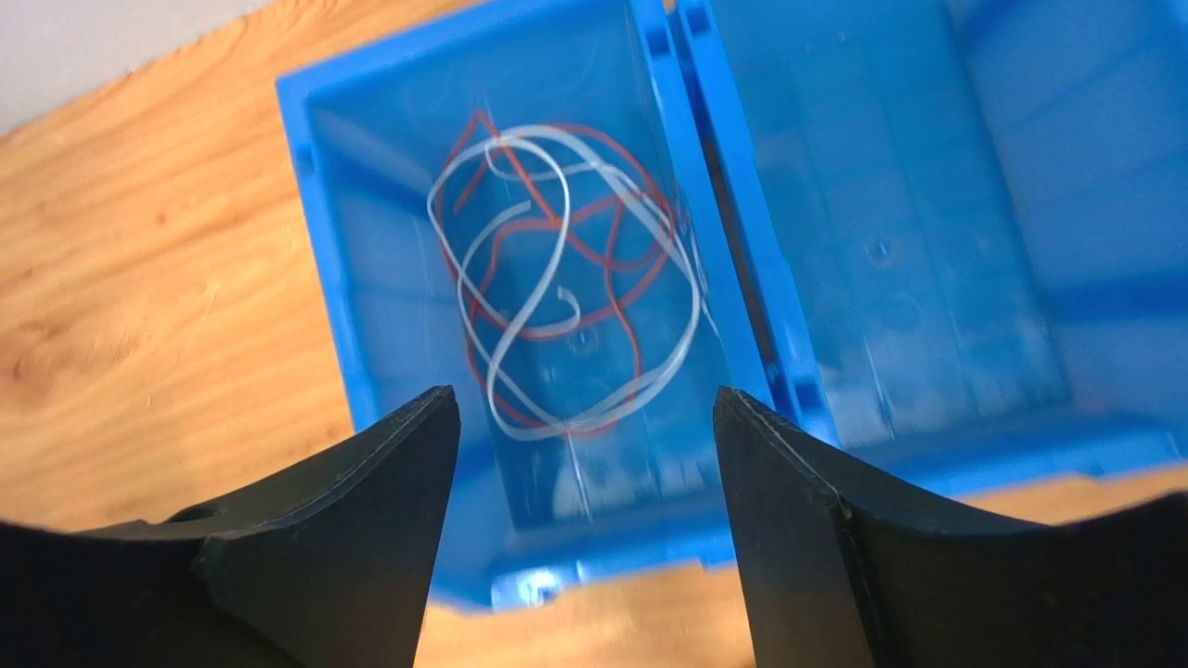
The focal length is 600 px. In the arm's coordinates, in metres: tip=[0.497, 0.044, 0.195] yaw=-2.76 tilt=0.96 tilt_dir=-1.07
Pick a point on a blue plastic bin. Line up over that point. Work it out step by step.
Blue plastic bin: pixel (542, 61)
Spot straight below the gripper: (643, 385)
Gap right in the image: about -0.032 m
Gap up in the image: about 0.135 m
Image right, in the arm's axes = (cos(yaw), sin(yaw)) = (cos(-2.76), sin(-2.76)) = (-0.928, -0.372)
Image up, in the arm's axes = (-sin(yaw), cos(yaw)) = (0.372, -0.928)
Move = gap right * image right + gap up * image up = -0.032 * (-0.928, -0.372) + 0.135 * (0.372, -0.928) = (0.080, -0.113) m
New position = tip + move = (0.497, 0.044) + (0.080, -0.113) = (0.577, -0.069) m
Distance to move = sqrt(0.080^2 + (-0.113)^2) = 0.138 m
Lined up already (within 0.02 m)? 0.138 >= 0.02, so no
